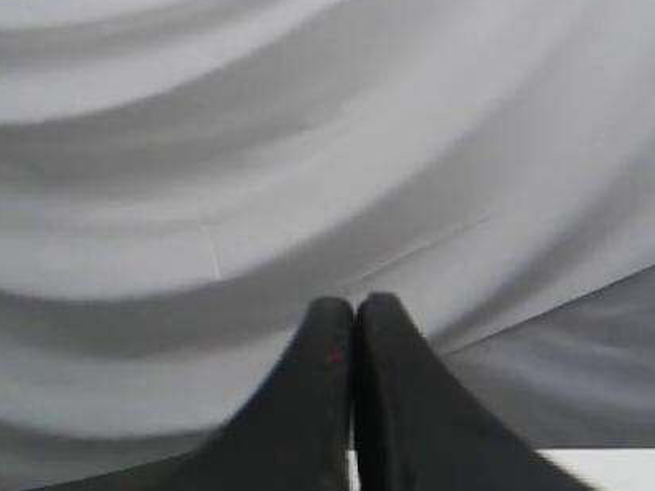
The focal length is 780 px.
Estimate depth: the surface at 552,10.
Answer: 53.5 centimetres
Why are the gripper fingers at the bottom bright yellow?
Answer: They aren't yellow; they're dark, nearly black.
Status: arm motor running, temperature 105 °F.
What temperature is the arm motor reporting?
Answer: 105 °F
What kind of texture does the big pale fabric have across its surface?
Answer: Soft, sweeping folds
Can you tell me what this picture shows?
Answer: Two dark gripper fingers point up from the bottom in front of a large pale grey cloth hanging in loose folds.
Find the depth of the draped grey cloth at 317,67.
Answer: 54.5 centimetres
